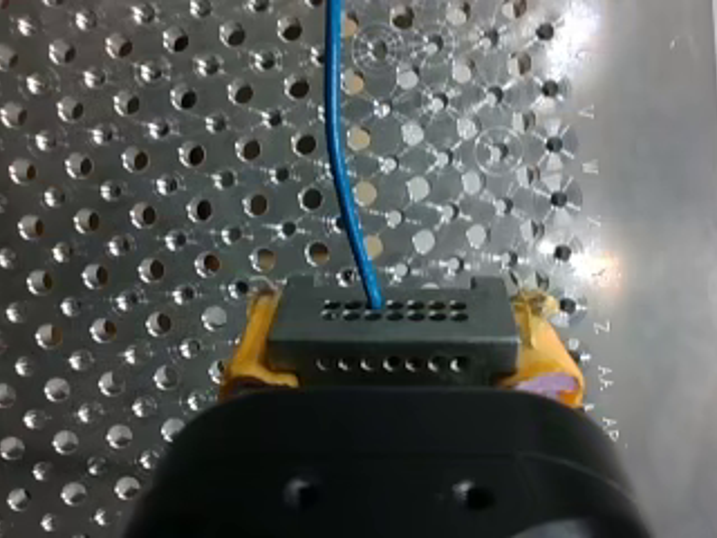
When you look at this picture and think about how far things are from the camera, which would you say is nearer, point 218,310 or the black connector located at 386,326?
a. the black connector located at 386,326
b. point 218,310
a
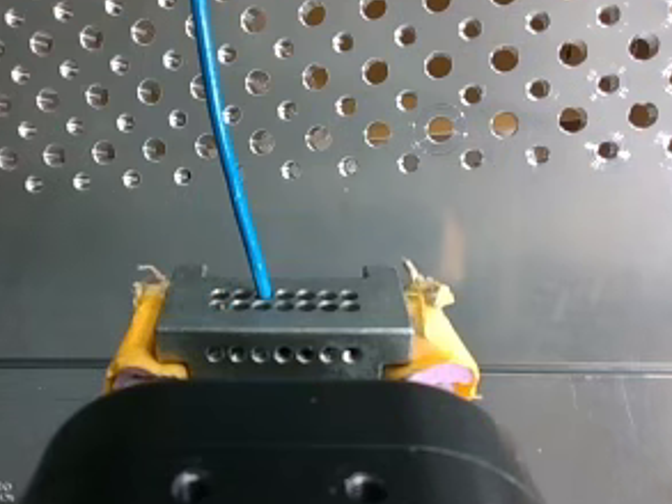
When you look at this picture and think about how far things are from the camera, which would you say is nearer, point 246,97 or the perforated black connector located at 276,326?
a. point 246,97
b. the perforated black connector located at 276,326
b
